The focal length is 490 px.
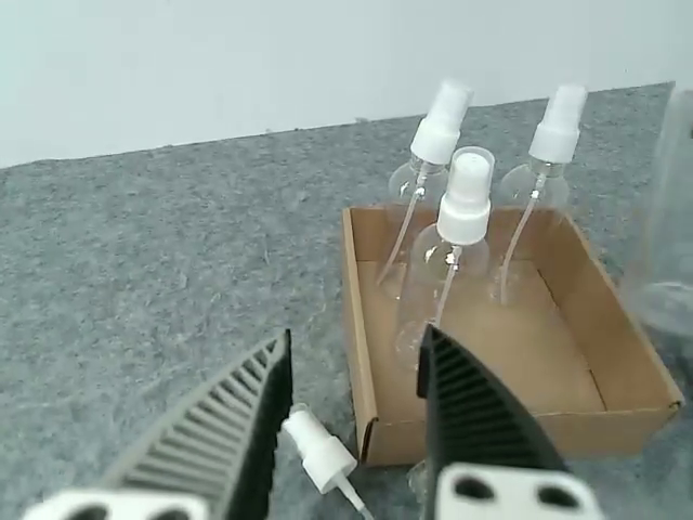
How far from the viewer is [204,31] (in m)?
0.483

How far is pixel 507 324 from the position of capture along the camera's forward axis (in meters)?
0.382

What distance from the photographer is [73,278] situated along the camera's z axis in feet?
1.304

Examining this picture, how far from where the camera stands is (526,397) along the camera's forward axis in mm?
337

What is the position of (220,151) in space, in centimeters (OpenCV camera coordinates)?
(-13.4, -12.1, 52.2)

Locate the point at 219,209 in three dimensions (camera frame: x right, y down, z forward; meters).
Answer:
(-0.119, -0.052, 0.459)

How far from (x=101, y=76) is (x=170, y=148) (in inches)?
3.60

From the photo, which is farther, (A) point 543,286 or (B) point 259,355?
(A) point 543,286

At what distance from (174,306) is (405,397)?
191 mm

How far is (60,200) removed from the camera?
0.461m

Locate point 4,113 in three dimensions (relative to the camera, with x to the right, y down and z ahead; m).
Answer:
(-0.339, -0.151, 0.486)

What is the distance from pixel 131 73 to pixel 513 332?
0.437 m

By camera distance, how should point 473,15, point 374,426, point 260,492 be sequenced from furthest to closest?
point 473,15
point 374,426
point 260,492

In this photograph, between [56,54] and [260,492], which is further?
[56,54]

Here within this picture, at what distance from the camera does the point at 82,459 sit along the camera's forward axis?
30.1 centimetres

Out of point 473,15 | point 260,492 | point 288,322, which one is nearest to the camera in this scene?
point 260,492

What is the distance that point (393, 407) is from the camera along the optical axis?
0.330 m

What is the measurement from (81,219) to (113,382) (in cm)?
18.2

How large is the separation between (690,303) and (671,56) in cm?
44.6

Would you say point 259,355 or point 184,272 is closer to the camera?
point 259,355

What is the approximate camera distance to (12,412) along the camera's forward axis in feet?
1.054

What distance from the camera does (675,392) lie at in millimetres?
273

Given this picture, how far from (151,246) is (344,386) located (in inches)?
8.32
